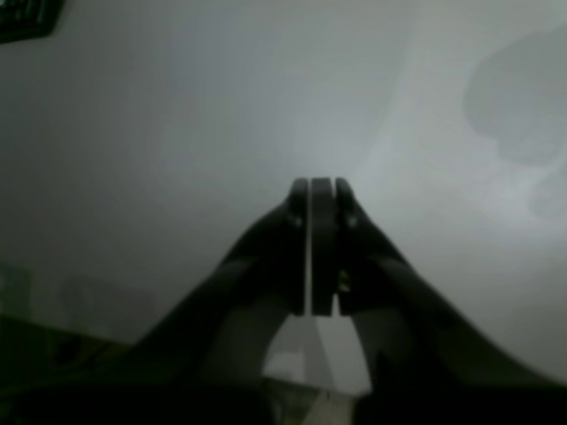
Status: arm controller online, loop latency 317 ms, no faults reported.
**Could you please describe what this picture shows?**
A dark gripper reaches in from the bottom of a dim, slightly blurry view of a mostly empty pale grey surface, with a dark object partly visible in the top left corner.

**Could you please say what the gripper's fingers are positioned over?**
The gripper's fingers are over the pale, smooth surface.

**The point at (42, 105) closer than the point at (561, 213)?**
No

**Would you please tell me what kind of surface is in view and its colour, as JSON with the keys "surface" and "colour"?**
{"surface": "smooth, table-like surface", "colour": "pale grey"}

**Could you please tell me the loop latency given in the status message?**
The loop latency is 317 ms.

